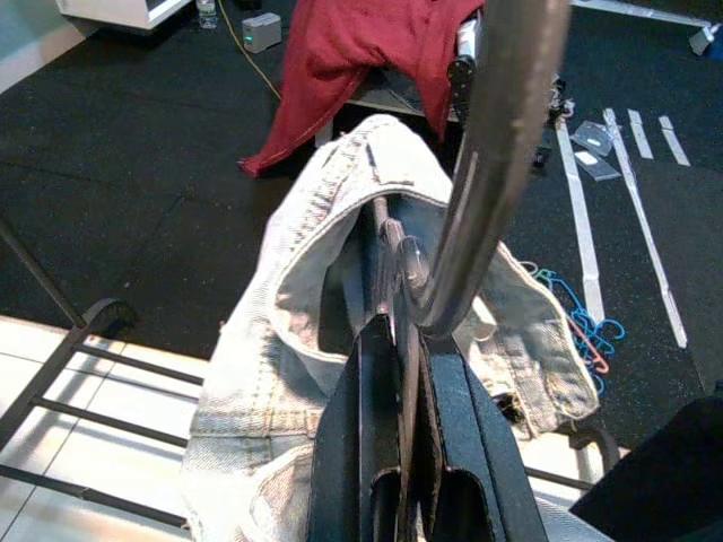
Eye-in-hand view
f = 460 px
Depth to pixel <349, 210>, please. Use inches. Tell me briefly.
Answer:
Depth: 4.9 inches.
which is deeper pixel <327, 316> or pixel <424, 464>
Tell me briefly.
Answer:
Probably pixel <327, 316>.
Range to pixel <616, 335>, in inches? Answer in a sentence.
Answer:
The camera is 42.7 inches from pixel <616, 335>.
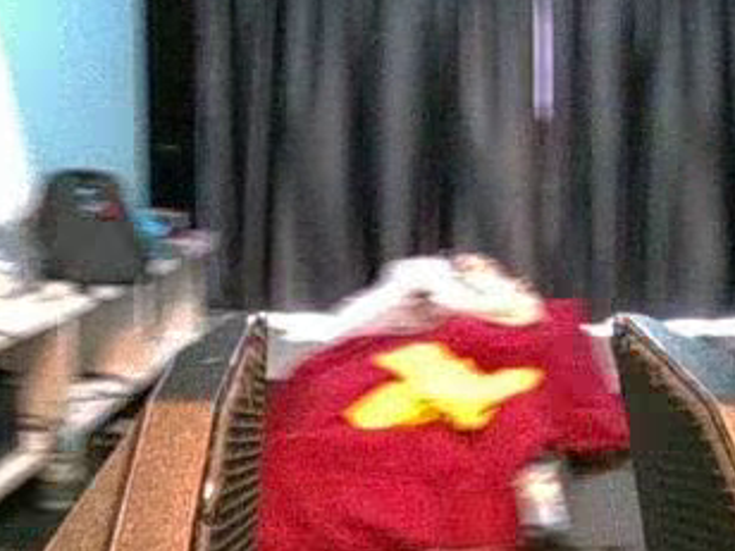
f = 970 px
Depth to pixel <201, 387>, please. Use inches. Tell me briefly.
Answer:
Depth: 3.5 inches.
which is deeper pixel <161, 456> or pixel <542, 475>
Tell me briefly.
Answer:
Probably pixel <542, 475>.
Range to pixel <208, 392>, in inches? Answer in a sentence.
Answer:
The camera is 3.5 inches from pixel <208, 392>.
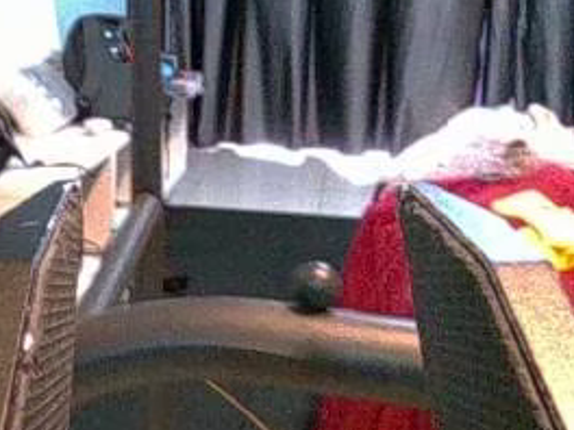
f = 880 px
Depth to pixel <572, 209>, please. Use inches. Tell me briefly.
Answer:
Depth: 60.5 inches.
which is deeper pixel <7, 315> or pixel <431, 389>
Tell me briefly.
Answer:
Probably pixel <431, 389>.
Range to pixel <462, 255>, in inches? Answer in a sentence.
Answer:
The camera is 3.7 inches from pixel <462, 255>.
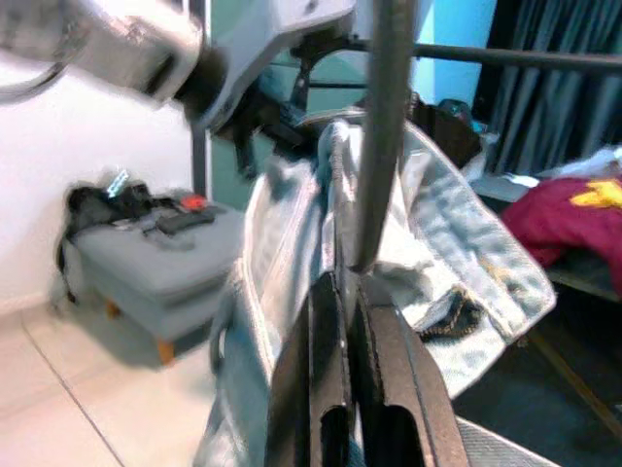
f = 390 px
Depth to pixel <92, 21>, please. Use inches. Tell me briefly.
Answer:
Depth: 8.1 inches.
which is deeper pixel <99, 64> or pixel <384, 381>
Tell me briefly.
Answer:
Probably pixel <99, 64>.
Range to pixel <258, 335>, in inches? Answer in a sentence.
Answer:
The camera is 4.5 inches from pixel <258, 335>.
